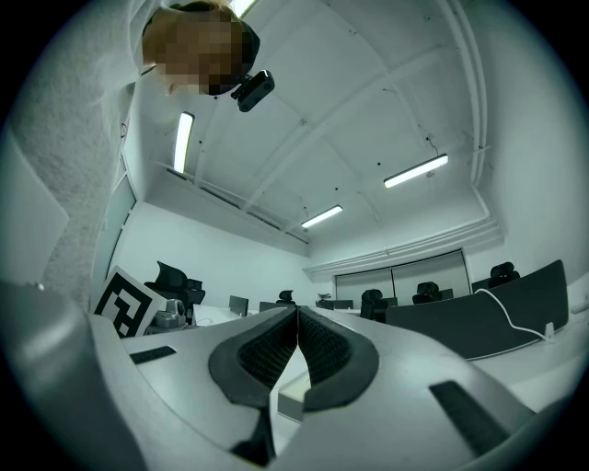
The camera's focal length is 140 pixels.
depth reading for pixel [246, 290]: 313 cm.
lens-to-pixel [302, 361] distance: 50 cm.
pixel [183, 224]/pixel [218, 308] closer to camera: Pixel [218, 308].
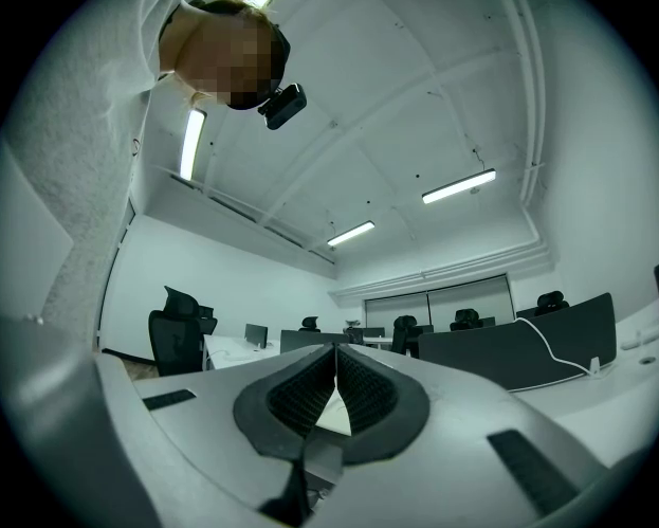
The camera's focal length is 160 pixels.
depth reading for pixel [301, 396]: 6 cm.
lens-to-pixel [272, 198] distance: 322 cm.
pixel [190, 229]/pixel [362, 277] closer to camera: Pixel [190, 229].
